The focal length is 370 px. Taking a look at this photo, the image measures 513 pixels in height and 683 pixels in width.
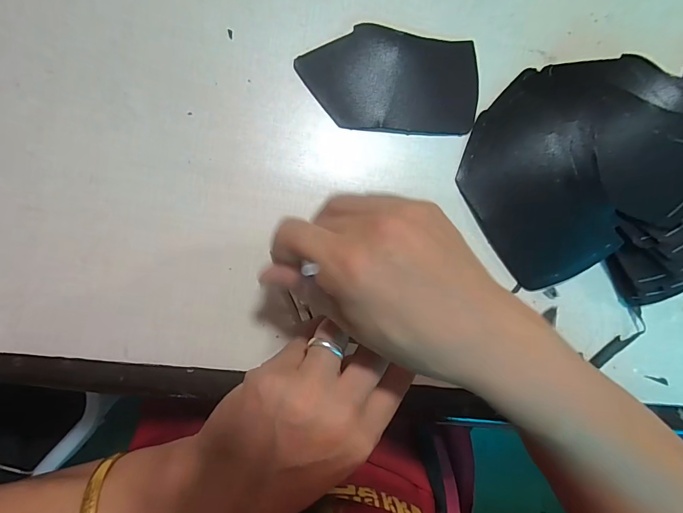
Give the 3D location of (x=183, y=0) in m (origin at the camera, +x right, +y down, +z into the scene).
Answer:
(-0.110, -0.177, 0.259)

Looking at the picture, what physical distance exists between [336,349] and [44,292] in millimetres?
193

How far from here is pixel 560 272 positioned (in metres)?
0.273

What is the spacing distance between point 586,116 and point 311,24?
0.665 ft

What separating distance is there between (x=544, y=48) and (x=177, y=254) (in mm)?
314

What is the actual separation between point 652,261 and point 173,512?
1.098 feet

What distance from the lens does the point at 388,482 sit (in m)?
0.328

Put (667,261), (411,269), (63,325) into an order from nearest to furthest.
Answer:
1. (411,269)
2. (63,325)
3. (667,261)

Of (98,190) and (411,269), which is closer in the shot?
(411,269)

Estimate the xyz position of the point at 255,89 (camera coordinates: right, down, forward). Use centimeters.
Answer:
(-6.1, -11.7, 26.3)

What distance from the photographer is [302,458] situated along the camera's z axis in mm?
180

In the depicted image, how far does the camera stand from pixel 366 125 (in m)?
0.271

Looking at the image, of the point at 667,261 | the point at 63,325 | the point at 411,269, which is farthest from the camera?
the point at 667,261

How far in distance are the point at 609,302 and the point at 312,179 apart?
0.796ft

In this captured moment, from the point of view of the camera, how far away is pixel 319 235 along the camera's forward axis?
17.1 cm

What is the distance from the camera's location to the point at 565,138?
0.261 metres

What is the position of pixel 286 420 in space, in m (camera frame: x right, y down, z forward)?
(-0.026, 0.078, 0.178)

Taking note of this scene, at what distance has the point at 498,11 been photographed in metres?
0.289

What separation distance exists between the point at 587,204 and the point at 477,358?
6.46 inches

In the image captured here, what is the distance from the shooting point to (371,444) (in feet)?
0.649

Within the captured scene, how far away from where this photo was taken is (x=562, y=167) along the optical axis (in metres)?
0.259

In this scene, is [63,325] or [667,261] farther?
[667,261]
